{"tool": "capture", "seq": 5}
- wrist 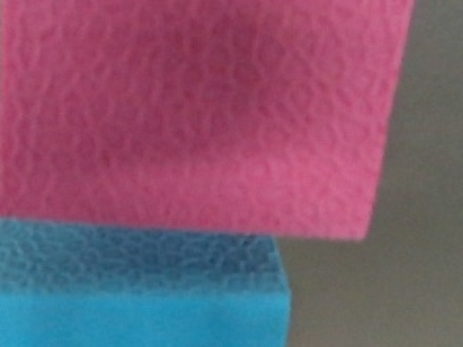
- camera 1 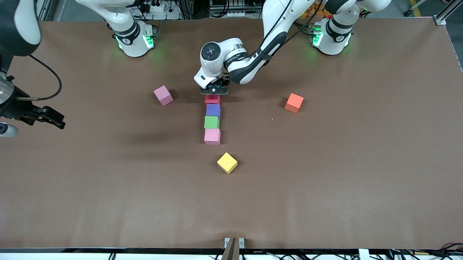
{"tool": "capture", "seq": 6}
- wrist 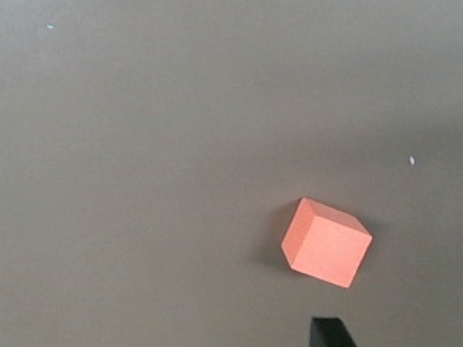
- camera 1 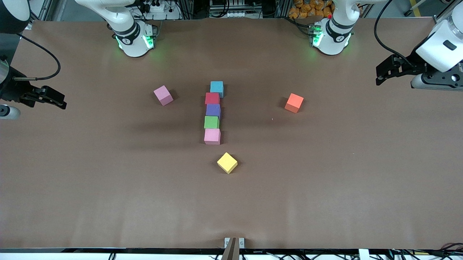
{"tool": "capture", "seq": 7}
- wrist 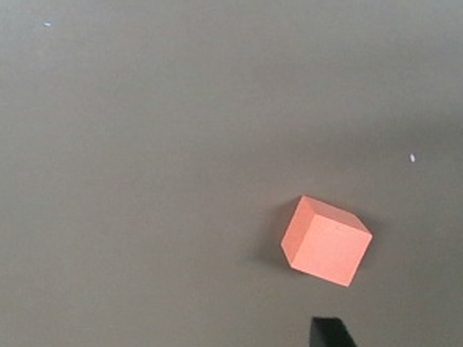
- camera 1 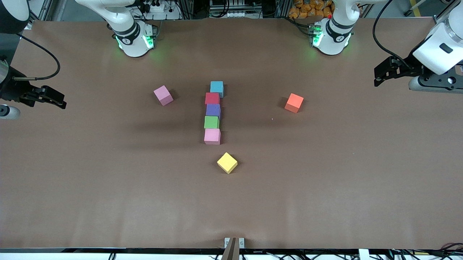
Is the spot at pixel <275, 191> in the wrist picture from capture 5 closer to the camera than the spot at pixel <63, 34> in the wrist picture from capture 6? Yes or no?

Yes

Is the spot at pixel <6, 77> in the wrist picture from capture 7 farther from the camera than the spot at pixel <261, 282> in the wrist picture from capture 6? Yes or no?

No

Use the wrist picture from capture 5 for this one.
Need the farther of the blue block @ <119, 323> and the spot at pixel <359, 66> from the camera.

blue block @ <119, 323>

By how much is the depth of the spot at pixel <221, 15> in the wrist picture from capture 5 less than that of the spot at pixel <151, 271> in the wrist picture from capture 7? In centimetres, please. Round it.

59

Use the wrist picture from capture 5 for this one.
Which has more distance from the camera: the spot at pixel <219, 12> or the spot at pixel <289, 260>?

spot at pixel <289, 260>

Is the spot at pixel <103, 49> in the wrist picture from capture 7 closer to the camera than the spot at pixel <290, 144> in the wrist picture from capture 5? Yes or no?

No

